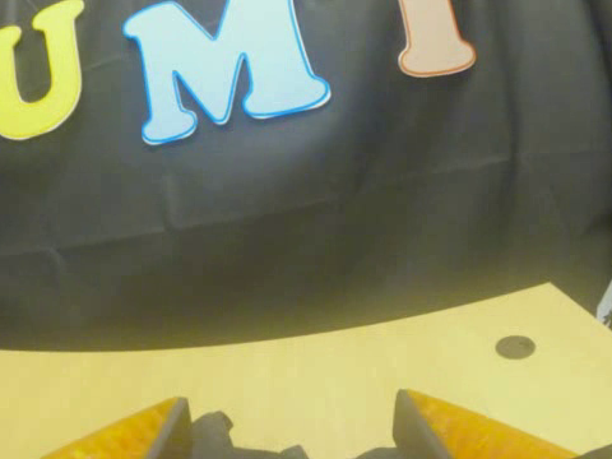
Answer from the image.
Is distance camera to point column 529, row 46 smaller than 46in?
yep
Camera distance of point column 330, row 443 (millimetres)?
Estimated at 365mm.
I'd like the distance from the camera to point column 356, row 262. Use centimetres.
Depth: 71.8cm.
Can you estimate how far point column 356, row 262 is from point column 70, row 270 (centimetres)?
roughly 57.5cm
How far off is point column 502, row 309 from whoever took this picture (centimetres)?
55.5cm, roughly.
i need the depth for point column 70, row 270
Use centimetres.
It's roughly 73.9cm from the lens.
